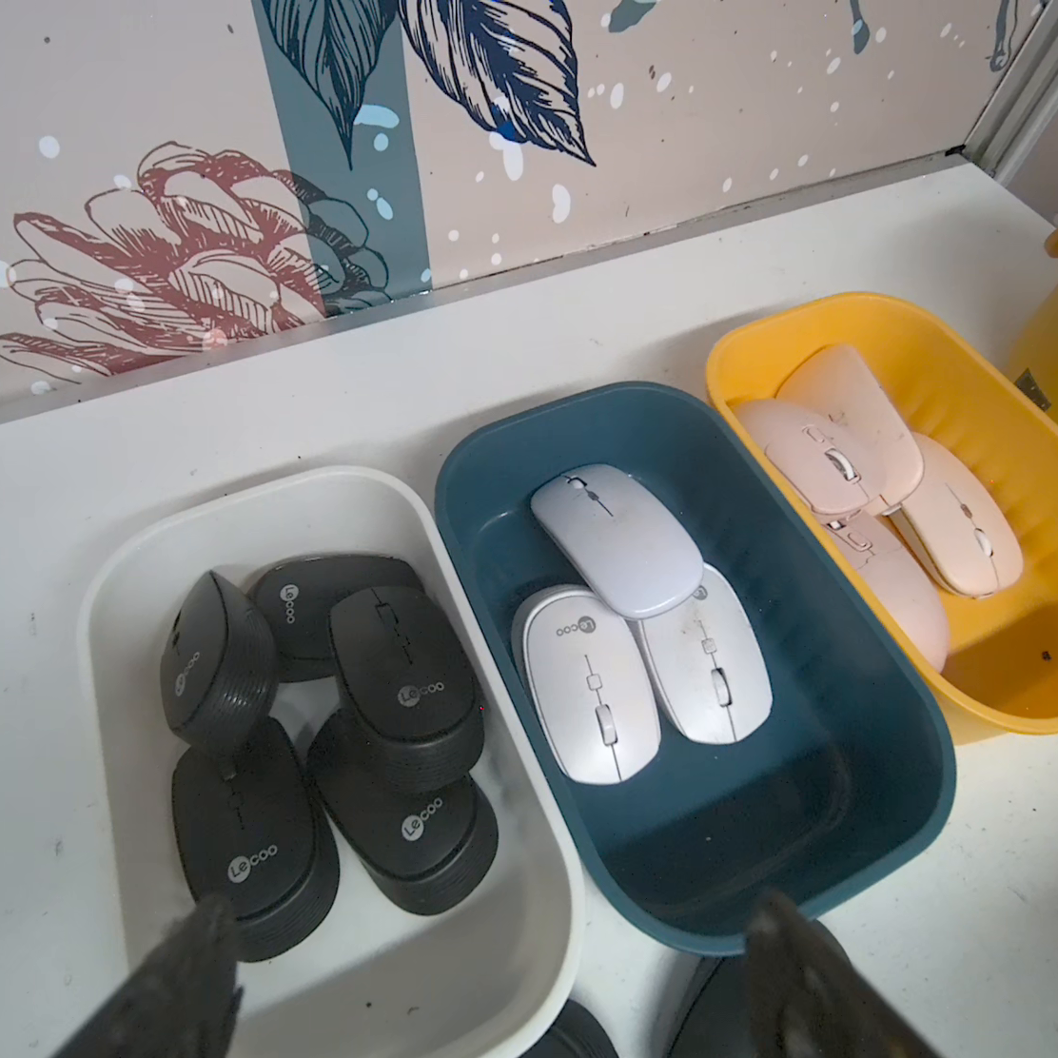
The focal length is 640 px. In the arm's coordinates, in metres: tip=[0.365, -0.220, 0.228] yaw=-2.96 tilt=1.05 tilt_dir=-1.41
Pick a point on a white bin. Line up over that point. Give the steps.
White bin: pixel (400, 1005)
Going straight down, the gripper lands at: (472, 974)
Error right in the picture ≈ -0.030 m
Error up in the picture ≈ -0.010 m
Picture right, in the arm's axes = (cos(yaw), sin(yaw)) = (cos(-2.96), sin(-2.96)) = (-0.984, -0.181)
Picture up, in the arm's axes = (-sin(yaw), cos(yaw)) = (0.181, -0.984)
Move = error right × picture right + error up × picture up = -0.030 × (-0.984, -0.181) + (-0.010) × (0.181, -0.984) = (0.028, 0.015) m
Target = tip + move = (0.365, -0.220) + (0.028, 0.015) = (0.393, -0.205) m
Distance to move = √(0.028² + 0.015²) = 0.032 m
Lined up to begin with (within 0.02 m)? 0.032 ≥ 0.02, so no
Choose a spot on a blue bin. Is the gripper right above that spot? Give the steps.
Blue bin: pixel (799, 811)
Going straight down, the gripper lands at: (472, 974)
Error right in the picture ≈ 0.156 m
Error up in the picture ≈ 0.063 m
Picture right, in the arm's axes = (cos(yaw), sin(yaw)) = (cos(-2.96), sin(-2.96)) = (-0.984, -0.181)
Picture up, in the arm's axes = (-sin(yaw), cos(yaw)) = (0.181, -0.984)
Move = error right × picture right + error up × picture up = 0.156 × (-0.984, -0.181) + 0.063 × (0.181, -0.984) = (-0.142, -0.090) m
Target = tip + move = (0.365, -0.220) + (-0.142, -0.090) = (0.223, -0.310) m
Distance to move = √((-0.142)² + (-0.090)²) = 0.168 m
Lined up (within 0.02 m)? 0.168 ≥ 0.02, so no
